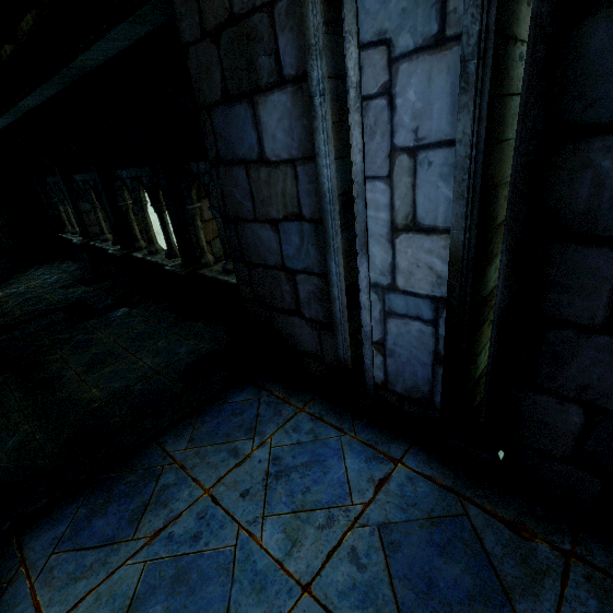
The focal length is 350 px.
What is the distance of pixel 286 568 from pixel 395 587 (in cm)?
63

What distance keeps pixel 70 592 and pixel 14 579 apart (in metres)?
0.44

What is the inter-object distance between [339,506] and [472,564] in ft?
2.73

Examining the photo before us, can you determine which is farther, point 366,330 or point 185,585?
point 366,330

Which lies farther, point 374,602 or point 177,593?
point 177,593

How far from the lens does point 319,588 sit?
1.97m

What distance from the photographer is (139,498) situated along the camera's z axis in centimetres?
263

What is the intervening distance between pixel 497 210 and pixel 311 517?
7.64ft

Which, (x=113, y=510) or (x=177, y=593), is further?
(x=113, y=510)

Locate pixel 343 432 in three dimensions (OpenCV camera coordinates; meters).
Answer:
(0.32, 1.07, 2.98)

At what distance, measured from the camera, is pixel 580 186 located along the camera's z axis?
1.57 metres

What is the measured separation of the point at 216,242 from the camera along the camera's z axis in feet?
25.1

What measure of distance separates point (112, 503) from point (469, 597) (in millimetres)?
2462

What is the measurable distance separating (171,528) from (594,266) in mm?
2954

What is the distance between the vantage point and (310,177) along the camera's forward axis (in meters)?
2.55

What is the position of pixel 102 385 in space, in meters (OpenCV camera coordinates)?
(-3.32, 1.28, 5.65)

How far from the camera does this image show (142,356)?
631cm

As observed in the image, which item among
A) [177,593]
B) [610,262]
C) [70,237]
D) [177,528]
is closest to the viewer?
[610,262]

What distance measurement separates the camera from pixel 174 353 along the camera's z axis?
6.28 m

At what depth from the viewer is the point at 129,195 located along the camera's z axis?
8.43m

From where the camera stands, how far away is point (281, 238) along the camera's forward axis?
3.04 metres

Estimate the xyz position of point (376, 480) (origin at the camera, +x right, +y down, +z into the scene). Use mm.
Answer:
(507, 1263, 2531)

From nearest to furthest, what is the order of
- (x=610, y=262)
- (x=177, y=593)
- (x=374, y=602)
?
(x=610, y=262) → (x=374, y=602) → (x=177, y=593)
